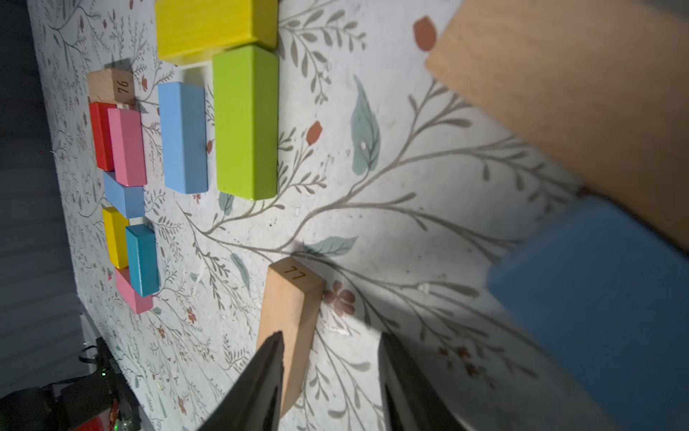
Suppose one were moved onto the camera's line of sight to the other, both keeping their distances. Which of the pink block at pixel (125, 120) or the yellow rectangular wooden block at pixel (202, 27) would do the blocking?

The yellow rectangular wooden block.

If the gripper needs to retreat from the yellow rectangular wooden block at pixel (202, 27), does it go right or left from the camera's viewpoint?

Right.

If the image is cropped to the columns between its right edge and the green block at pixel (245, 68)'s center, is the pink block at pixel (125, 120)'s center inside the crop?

No.

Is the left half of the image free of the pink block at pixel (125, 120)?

No.

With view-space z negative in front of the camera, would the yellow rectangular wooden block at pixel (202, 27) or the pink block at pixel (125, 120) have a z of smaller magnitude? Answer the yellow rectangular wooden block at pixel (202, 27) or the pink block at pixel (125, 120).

The yellow rectangular wooden block.

